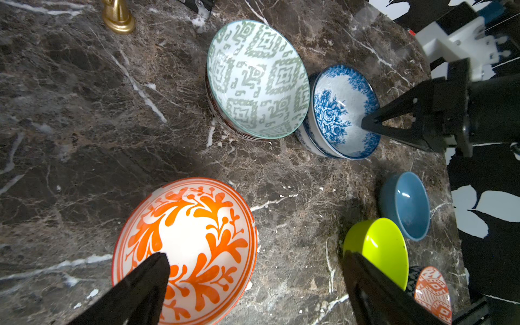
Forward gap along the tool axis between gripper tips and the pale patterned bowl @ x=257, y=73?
~18.9 centimetres.
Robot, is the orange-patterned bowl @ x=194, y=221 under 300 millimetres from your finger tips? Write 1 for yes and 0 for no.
1
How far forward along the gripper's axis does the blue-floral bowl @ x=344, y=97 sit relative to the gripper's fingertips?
~21.6 centimetres.
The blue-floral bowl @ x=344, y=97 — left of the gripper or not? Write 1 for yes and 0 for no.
0
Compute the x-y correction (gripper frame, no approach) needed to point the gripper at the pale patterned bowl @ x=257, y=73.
Right 0.3 centimetres, then up 7.2 centimetres.
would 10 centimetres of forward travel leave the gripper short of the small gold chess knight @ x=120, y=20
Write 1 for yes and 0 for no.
1
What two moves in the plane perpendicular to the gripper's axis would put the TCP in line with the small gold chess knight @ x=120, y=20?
Left 14.1 centimetres, then up 12.2 centimetres.
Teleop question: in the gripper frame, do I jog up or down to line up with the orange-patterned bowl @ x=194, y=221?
Down.
